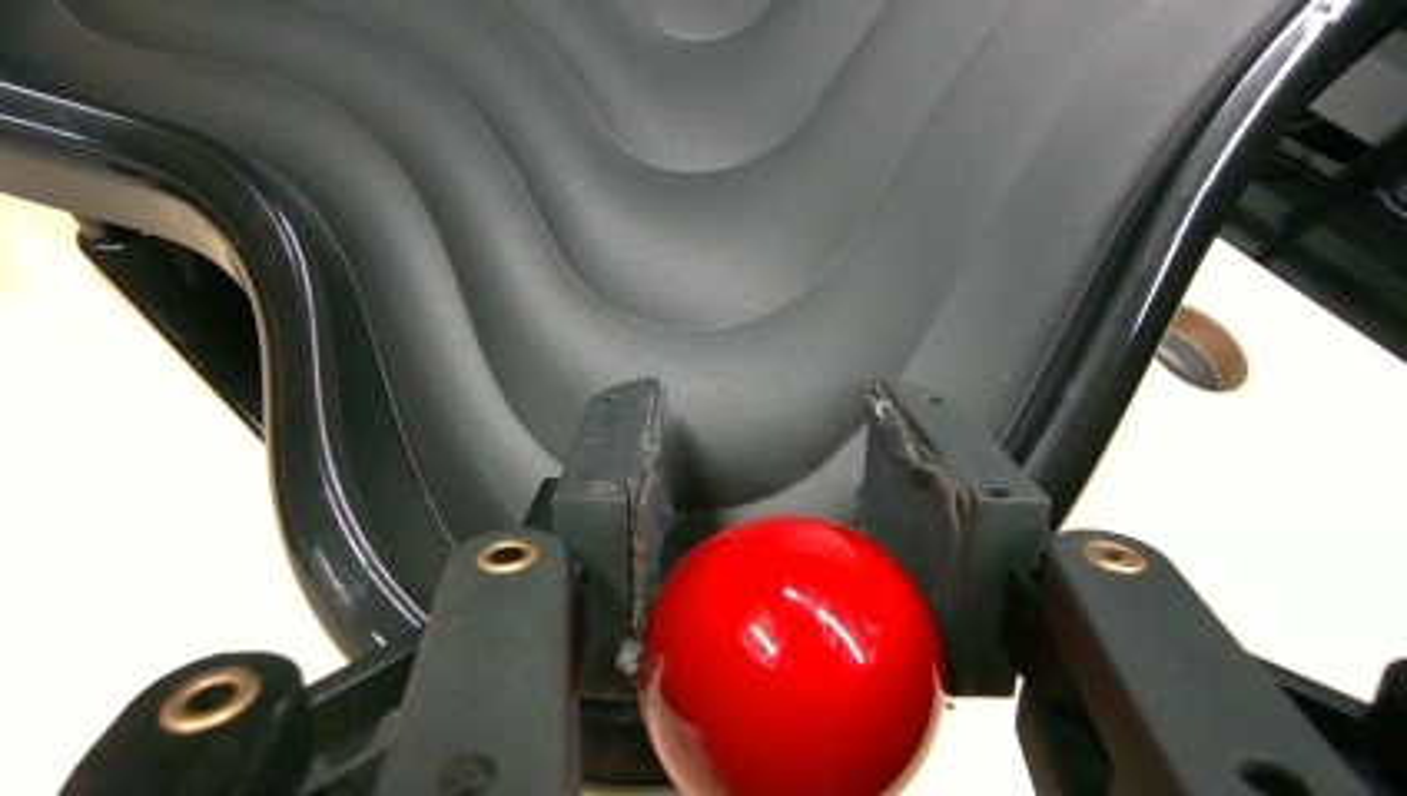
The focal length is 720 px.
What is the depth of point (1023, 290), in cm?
13.2
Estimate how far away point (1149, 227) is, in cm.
11.3
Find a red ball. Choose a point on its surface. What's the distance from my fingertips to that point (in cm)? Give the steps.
Where the fingertips would meet: at (759, 439), depth: about 11.2 cm
Red ball: at (788, 684), depth: about 7.2 cm
Ahead = object depth - fingertip depth = 7.2 - 11.2 = -4.0 cm
Right of the fingertips: about 0.0 cm
Down from the fingertips: about 2.2 cm
Straight-line distance = sqrt(ahead^2 + right^2 + down^2) = sqrt((-4.0)^2 + 0.0^2 + 2.2^2) = 4.6 cm
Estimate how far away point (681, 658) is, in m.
0.076
